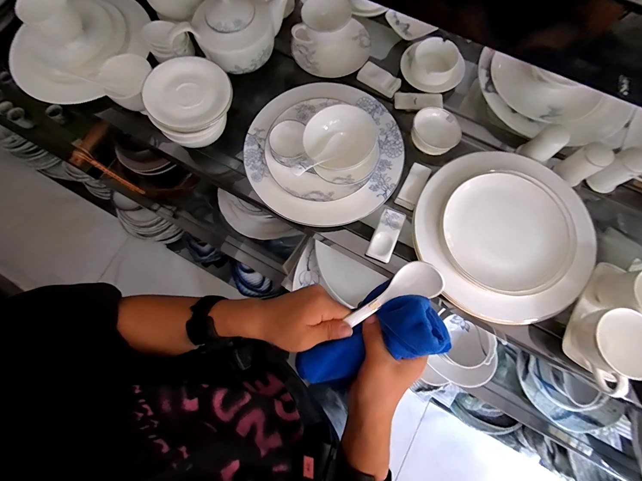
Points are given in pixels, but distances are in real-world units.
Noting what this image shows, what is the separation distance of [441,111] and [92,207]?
1652mm

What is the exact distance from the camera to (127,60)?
48.8 centimetres

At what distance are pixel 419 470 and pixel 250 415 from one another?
1194 mm

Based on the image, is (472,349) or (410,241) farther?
(472,349)

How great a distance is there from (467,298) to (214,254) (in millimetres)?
1049

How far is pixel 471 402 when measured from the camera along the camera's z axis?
1035mm

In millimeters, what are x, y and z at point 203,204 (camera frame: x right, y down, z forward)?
(-464, -143, 1176)

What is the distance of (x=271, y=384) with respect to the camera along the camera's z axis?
0.43 m

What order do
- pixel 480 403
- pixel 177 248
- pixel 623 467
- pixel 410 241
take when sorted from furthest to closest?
pixel 177 248, pixel 480 403, pixel 623 467, pixel 410 241

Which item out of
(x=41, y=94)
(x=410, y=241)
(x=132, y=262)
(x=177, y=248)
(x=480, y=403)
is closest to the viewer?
(x=410, y=241)

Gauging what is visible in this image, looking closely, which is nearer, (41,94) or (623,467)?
(41,94)

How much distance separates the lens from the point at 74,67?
0.54 meters

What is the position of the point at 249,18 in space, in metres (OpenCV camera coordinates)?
(-0.116, -0.359, 0.481)

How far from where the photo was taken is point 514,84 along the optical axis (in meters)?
0.51

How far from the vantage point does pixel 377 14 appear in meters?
0.57

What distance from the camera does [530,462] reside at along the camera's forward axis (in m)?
1.31

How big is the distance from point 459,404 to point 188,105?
47.30 inches

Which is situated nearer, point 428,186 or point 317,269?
point 428,186

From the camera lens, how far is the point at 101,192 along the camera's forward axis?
127.6cm

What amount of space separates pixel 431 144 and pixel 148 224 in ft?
3.69

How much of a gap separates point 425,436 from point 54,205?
6.611 ft

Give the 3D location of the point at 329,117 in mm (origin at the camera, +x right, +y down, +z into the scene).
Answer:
(13, -189, 456)

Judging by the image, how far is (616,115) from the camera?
1.636 ft
